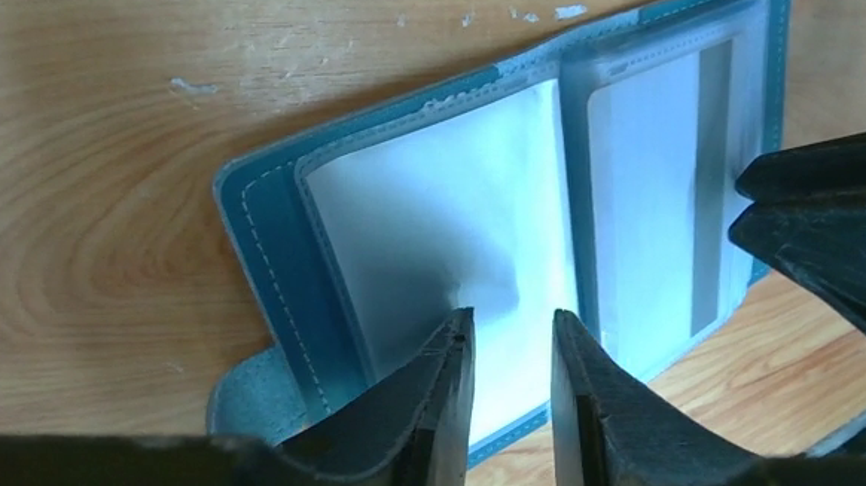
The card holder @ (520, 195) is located 2.9 cm from the end effector's fingertips.
